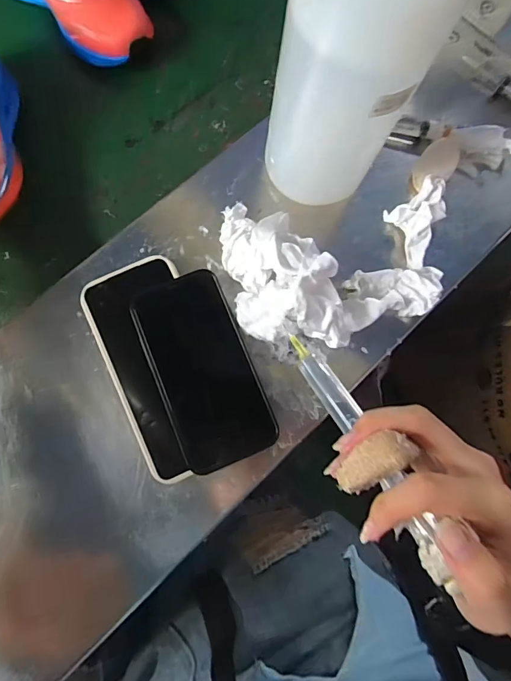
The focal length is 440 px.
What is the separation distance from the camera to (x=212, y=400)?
344mm

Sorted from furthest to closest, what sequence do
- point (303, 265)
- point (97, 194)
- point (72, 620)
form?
point (97, 194) → point (72, 620) → point (303, 265)

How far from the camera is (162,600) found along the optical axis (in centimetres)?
46.3

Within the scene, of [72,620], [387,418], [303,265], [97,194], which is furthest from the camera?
[97,194]

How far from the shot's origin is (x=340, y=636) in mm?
418

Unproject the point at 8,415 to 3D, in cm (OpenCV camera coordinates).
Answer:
(-19.8, 5.8, 35.1)

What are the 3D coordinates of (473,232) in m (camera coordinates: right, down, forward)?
(0.200, -0.101, 0.400)

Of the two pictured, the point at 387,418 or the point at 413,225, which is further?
the point at 413,225

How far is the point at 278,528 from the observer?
1.554 feet

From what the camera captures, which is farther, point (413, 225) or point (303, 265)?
point (413, 225)

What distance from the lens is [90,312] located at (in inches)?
13.90

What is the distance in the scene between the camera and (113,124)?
429 mm

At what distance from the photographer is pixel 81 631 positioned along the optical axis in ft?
1.24

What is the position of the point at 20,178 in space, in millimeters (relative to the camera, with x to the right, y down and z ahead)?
(-215, -149, 379)

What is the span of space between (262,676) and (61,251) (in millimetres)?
413

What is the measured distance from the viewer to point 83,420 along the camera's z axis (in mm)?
354

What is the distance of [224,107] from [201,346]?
0.27 metres

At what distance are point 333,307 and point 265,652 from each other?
1.032 ft

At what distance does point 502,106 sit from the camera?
1.397 feet

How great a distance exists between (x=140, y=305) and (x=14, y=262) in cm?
15.3

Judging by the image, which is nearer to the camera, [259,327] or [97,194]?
[259,327]

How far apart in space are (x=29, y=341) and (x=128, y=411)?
0.11 meters

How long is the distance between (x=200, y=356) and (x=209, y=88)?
0.975ft
